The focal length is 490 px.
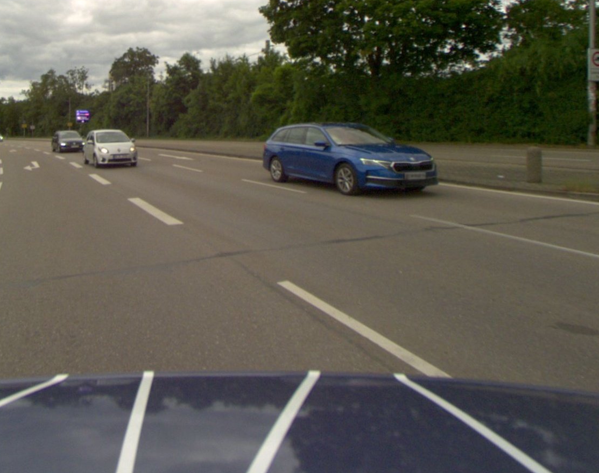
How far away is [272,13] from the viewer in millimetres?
27749

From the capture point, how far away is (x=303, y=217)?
873cm

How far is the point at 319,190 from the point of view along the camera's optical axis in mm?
12007

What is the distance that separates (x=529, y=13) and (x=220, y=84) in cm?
2602

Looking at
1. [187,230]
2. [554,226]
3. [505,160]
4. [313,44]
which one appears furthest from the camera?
[313,44]

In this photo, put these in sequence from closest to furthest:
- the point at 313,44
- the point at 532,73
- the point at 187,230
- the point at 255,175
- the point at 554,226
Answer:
the point at 187,230
the point at 554,226
the point at 255,175
the point at 532,73
the point at 313,44

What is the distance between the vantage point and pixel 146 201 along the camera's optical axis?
10.2 m

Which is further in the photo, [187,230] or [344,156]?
[344,156]

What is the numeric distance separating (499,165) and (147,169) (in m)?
11.4

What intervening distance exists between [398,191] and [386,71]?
843 inches

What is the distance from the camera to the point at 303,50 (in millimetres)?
27474

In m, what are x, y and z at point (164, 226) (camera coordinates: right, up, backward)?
(-2.19, 0.10, -7.90)

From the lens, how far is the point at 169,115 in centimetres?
5358

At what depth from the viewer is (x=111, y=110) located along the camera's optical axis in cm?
6604

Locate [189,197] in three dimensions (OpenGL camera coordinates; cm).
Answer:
(-244, 78, -1089)

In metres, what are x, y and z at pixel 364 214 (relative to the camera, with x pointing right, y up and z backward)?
(0.98, 0.40, -9.08)

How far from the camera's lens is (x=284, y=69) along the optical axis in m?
37.4

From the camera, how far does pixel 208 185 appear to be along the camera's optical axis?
512 inches

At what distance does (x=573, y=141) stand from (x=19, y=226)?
2159 centimetres

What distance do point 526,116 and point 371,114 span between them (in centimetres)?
947

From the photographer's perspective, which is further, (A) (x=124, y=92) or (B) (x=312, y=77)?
(A) (x=124, y=92)

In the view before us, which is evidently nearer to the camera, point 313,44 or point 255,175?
point 255,175

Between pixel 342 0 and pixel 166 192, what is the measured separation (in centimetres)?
1695
